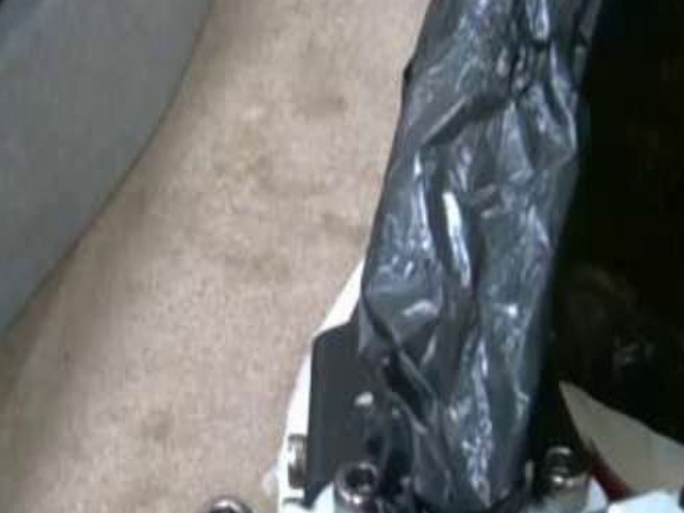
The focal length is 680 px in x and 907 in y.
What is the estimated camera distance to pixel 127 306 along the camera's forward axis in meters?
0.637

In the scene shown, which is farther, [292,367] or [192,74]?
[192,74]

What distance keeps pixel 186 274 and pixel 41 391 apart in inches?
6.00

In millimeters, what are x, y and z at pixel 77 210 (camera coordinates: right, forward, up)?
(-263, 676, 33)

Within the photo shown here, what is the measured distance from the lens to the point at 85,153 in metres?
0.664

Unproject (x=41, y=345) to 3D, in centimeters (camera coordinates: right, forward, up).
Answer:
(-28.1, 62.7, -6.3)

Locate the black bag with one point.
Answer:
[466,273]

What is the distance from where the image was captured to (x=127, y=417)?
1.877 feet

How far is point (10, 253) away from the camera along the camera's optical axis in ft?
2.008

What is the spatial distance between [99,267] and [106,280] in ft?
0.056

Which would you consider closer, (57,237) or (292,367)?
(292,367)

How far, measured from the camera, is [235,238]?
2.168 ft

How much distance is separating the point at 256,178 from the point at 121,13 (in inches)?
6.87

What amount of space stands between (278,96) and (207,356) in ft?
0.862

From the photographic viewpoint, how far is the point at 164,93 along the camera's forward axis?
0.762m

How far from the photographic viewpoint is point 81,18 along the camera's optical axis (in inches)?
24.14

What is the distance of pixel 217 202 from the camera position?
690mm

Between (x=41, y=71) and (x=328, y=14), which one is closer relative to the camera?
(x=41, y=71)
